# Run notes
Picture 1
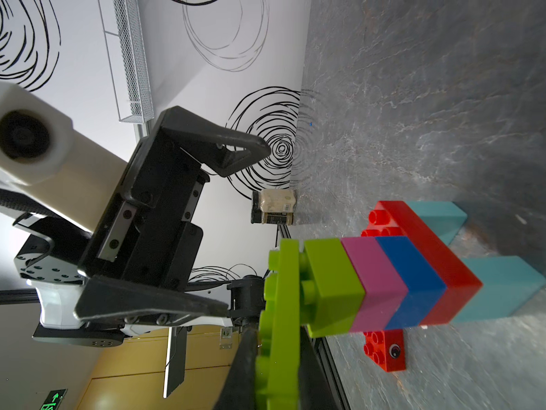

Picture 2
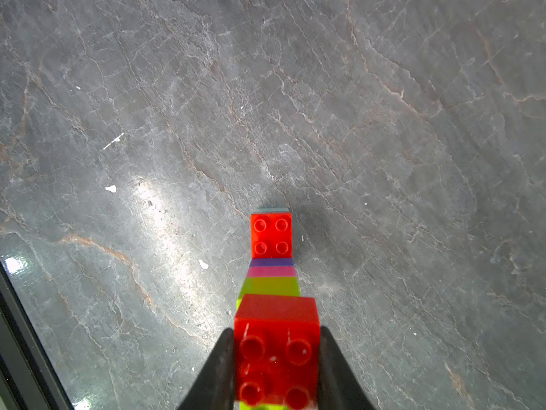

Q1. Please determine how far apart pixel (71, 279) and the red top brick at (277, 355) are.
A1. ~26.1 cm

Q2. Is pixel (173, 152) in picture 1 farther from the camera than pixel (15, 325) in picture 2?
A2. No

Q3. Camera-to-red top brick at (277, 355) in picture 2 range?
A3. ~8.3 cm

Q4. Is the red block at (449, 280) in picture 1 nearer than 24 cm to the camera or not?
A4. Yes

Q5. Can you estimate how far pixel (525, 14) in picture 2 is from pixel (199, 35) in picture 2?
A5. ~31.9 cm

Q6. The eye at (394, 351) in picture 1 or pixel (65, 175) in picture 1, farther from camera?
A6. The eye at (394, 351) in picture 1

